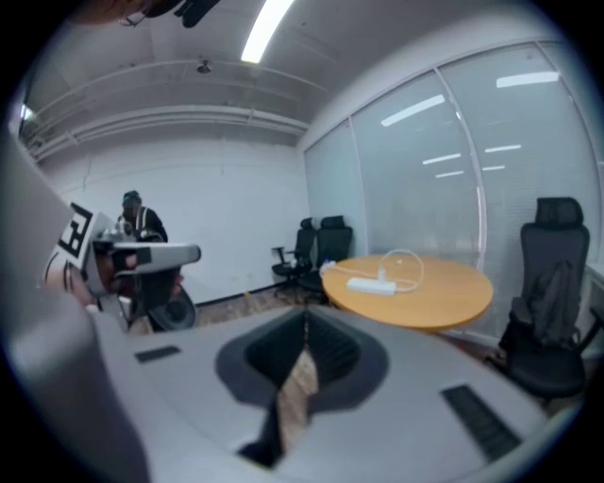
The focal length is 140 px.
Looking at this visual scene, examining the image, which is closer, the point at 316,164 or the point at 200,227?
the point at 200,227

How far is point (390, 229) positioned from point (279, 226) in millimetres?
1690

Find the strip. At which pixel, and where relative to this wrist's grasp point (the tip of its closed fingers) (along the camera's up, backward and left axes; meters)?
(370, 286), offset (-0.169, -0.490, -0.303)

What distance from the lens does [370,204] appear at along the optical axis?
145.3 centimetres

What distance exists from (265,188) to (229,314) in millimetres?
1982

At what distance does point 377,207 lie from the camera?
1.38m

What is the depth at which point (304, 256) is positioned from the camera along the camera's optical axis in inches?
85.75

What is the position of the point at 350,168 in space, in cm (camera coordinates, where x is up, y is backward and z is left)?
(84.5, -159.0, -54.9)

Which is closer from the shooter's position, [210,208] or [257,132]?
[210,208]

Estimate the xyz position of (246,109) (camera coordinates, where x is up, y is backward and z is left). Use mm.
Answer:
(1765, -1483, 810)

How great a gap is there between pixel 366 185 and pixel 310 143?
134.6 centimetres

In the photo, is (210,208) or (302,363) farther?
(210,208)

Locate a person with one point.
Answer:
(134,224)

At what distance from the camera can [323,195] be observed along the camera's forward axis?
2.09 meters

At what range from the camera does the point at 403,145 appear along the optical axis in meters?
1.02

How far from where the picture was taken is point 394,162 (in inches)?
44.60

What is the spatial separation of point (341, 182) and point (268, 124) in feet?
4.82

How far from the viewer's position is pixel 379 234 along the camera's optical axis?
1.41 metres

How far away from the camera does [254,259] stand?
7.267ft
